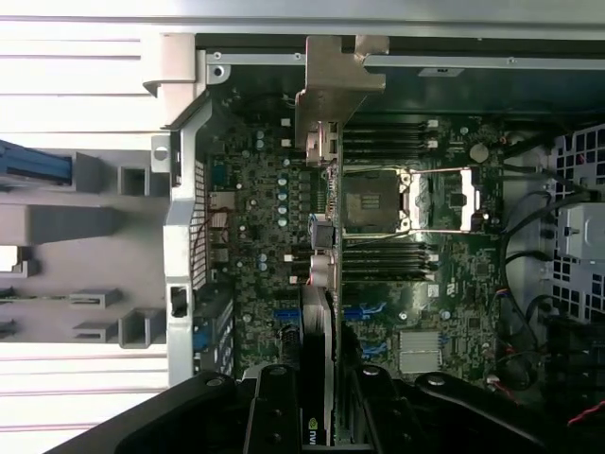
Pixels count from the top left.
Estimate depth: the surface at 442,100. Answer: 34.4 centimetres
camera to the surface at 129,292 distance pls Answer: 39.8 centimetres
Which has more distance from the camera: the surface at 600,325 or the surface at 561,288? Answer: the surface at 561,288
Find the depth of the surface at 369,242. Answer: 38.8 centimetres
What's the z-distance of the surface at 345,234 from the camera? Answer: 38.7 centimetres
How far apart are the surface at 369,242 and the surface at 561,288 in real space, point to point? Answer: 21.4 centimetres
